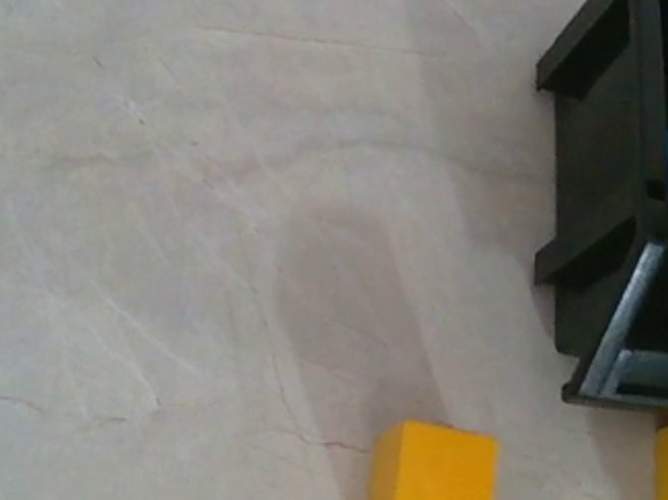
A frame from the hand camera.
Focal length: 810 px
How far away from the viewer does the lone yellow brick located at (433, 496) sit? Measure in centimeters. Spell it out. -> twenty-four centimetres
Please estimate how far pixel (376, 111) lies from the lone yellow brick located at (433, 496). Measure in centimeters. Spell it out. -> fifteen centimetres
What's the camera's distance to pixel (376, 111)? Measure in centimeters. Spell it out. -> thirty-two centimetres
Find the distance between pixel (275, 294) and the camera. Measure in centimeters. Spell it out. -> twenty-eight centimetres
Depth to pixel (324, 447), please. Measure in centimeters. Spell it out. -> twenty-seven centimetres
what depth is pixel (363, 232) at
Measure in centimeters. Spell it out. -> thirty centimetres
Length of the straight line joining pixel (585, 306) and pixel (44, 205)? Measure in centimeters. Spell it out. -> nineteen centimetres
